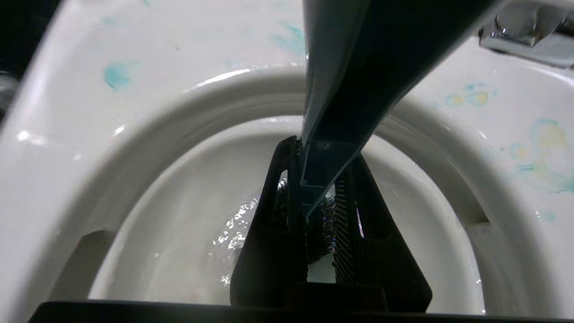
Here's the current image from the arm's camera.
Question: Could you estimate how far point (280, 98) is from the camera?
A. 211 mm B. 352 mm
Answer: A

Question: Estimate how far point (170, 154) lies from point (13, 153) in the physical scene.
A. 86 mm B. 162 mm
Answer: A

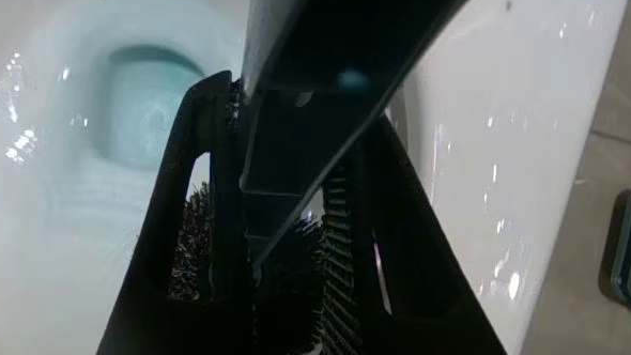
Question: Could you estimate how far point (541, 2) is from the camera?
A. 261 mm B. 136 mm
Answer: A

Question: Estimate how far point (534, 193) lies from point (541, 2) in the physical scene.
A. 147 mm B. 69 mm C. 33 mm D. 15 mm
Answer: B

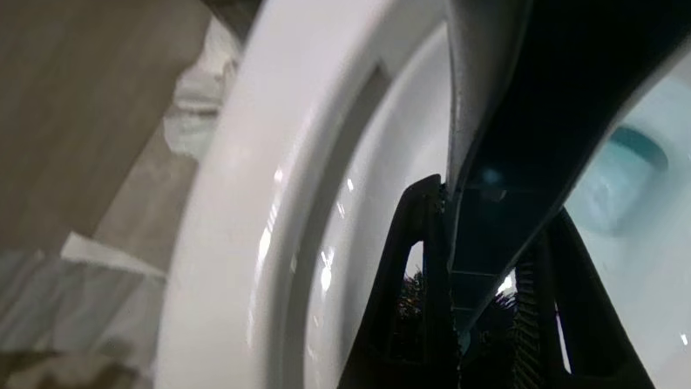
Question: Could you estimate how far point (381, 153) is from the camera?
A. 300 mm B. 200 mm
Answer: A

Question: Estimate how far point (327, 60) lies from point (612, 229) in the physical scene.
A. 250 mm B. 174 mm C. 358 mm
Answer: A

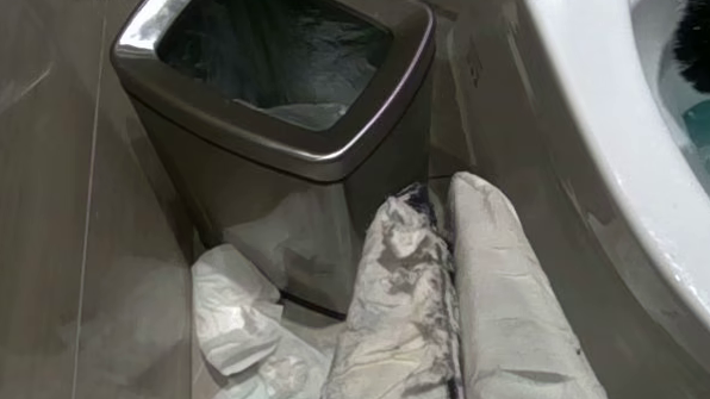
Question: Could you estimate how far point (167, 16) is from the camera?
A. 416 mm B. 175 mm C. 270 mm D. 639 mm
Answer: D

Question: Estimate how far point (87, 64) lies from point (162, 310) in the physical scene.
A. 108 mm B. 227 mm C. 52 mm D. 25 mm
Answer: B

